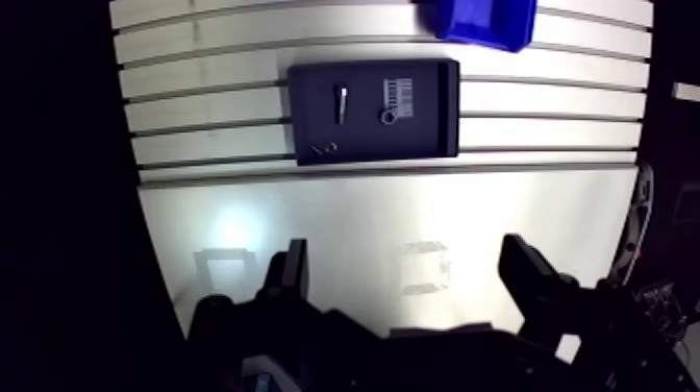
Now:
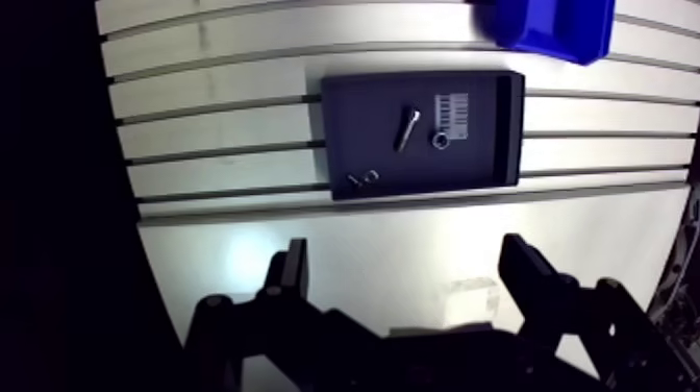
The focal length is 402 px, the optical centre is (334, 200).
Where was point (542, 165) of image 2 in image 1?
[482, 141]
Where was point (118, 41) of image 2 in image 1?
[127, 34]
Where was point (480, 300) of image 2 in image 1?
[433, 263]
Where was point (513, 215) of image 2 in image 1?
[459, 185]
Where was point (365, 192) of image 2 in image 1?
[325, 159]
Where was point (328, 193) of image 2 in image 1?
[295, 161]
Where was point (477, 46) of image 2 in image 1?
[421, 39]
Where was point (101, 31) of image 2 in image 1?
[114, 26]
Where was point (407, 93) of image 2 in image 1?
[360, 78]
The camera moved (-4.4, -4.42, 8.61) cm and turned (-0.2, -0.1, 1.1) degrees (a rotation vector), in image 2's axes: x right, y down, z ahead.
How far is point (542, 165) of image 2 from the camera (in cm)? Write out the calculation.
In image 1: (482, 141)
Lens distortion: too large to triangulate
Depth ≈ 43.6 cm
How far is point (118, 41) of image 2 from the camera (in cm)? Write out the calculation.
In image 1: (127, 34)
Lens distortion: too large to triangulate
Depth ≈ 36.4 cm
